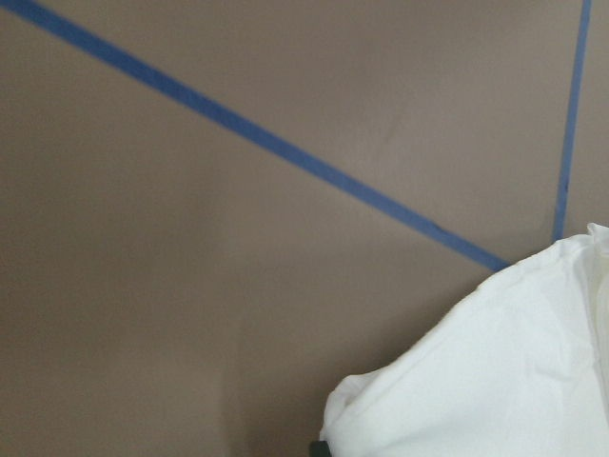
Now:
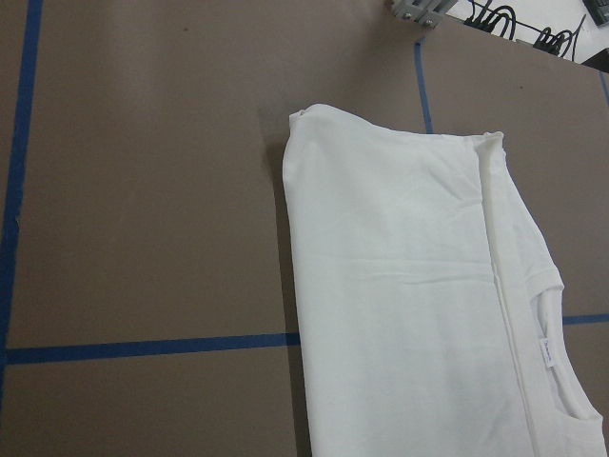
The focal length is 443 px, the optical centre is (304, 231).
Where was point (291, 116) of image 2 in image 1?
out of view
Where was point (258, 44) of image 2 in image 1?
out of view
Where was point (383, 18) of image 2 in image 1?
out of view
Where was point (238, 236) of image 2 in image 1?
out of view
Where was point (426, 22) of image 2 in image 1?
out of view
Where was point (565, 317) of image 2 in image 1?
out of view
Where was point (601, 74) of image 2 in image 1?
out of view
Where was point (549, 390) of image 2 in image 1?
out of view
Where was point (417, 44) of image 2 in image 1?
out of view
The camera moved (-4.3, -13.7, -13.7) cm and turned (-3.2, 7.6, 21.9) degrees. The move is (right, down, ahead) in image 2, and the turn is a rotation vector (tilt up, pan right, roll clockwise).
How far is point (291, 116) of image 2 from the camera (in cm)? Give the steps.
Match in image 1: out of view, so can't triangulate
Depth ≈ 40.2 cm
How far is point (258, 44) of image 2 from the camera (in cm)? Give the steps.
Match in image 1: out of view, so can't triangulate
Depth ≈ 44.0 cm
